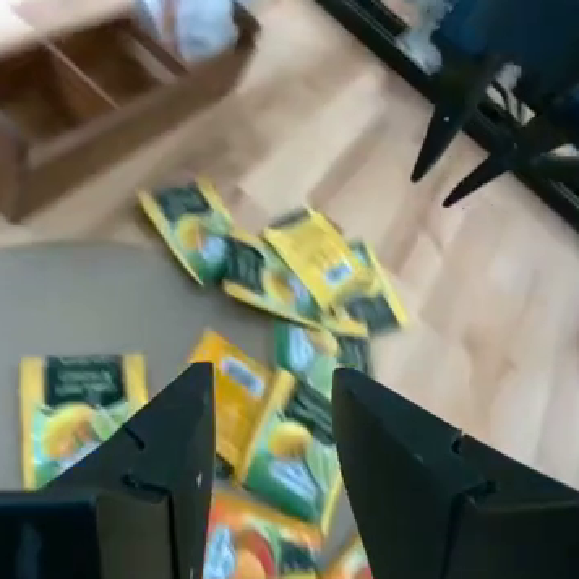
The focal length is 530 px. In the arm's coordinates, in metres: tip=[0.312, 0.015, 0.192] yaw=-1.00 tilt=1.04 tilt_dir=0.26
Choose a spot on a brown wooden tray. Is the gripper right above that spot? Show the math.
Brown wooden tray: pixel (36, 112)
Spot straight below the gripper: (73, 538)
Error right in the image ≈ -0.073 m
Error up in the image ≈ 0.245 m
Image right, in the arm's axes = (cos(yaw), sin(yaw)) = (cos(-1.00), sin(-1.00)) = (0.540, -0.841)
Image up, in the arm's axes = (-sin(yaw), cos(yaw)) = (0.841, 0.540)
Move = error right × image right + error up × image up = -0.073 × (0.540, -0.841) + 0.245 × (0.841, 0.540) = (0.167, 0.194) m
Goal = tip + move = (0.312, 0.015) + (0.167, 0.194) = (0.479, 0.209) m
Length of the move = √(0.167² + 0.194²) = 0.256 m
Lined up (within 0.02 m)? 0.256 ≥ 0.02, so no
